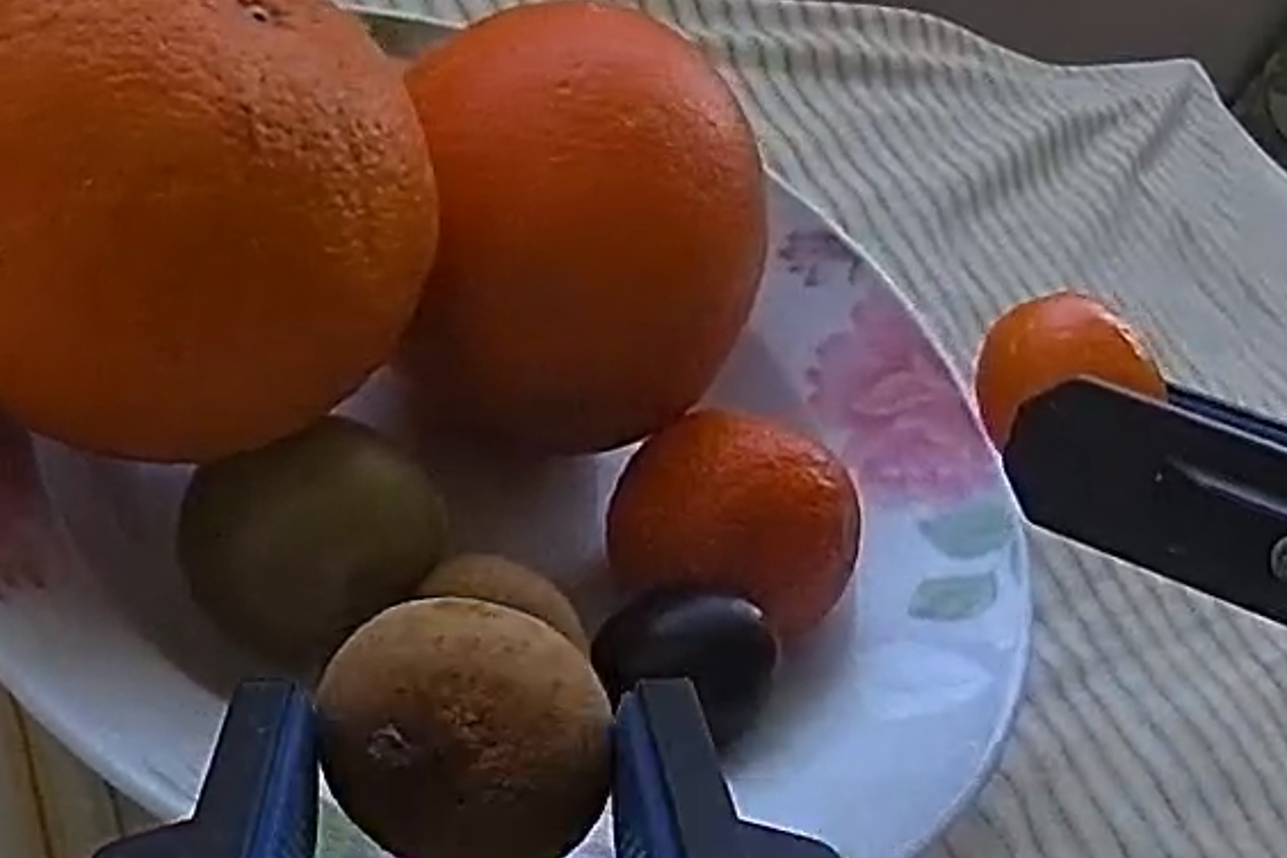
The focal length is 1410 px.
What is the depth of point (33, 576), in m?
0.152
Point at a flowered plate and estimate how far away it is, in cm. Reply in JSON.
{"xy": [918, 706], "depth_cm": 18.3}
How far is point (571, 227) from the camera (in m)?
0.185
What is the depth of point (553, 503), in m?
0.213
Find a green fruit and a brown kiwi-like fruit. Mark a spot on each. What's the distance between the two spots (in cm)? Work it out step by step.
Green fruit: pixel (311, 535), depth ≈ 16.7 cm
Brown kiwi-like fruit: pixel (466, 735), depth ≈ 11.0 cm
Gap in the image plane ≈ 2.1 cm
Depth gap = 16.7 − 11.0 = 5.7 cm
Distance = √(gap in the image plane² + depth gap²) = √(2.1² + 5.7²) = 6.1 cm
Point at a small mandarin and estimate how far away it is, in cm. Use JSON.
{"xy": [733, 514], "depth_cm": 18.5}
